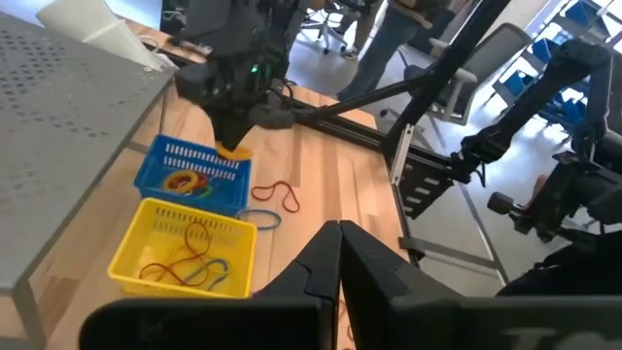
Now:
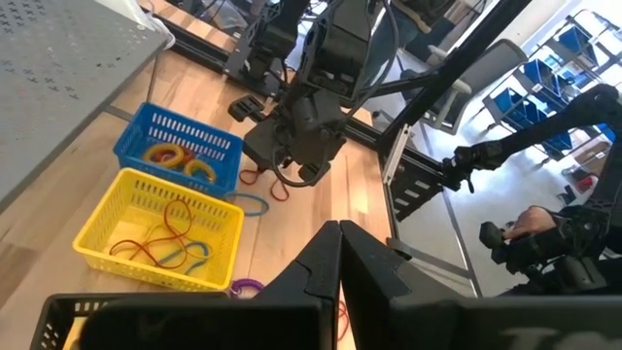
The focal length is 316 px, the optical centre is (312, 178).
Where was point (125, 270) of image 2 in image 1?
[154, 291]
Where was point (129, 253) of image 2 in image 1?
[156, 275]
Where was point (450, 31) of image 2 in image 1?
[451, 21]
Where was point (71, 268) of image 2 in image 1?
[107, 293]
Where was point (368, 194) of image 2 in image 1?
[377, 197]
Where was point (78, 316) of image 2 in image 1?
hidden
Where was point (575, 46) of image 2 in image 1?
[584, 19]
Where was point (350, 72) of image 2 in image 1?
moved
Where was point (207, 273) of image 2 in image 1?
[228, 287]
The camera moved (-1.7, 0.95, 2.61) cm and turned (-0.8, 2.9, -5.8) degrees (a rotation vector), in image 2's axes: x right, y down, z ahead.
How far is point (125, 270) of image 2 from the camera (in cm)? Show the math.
Same point in image 1: (154, 291)
Lens distortion: small
Without the rotation = (154, 291) rotated by (0.8, -2.9, 5.8) degrees = (124, 271)
Disparity in x = 124 - 125 = -1 px, too small to triangulate
Estimated depth ≈ 32.3 cm
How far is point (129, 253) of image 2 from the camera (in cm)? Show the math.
Same point in image 1: (156, 275)
Lens distortion: small
Without the rotation = (156, 275) rotated by (0.8, -2.9, 5.8) degrees = (127, 255)
Disparity in x = 127 - 129 = -2 px, too small to triangulate
Estimated depth ≈ 36.0 cm
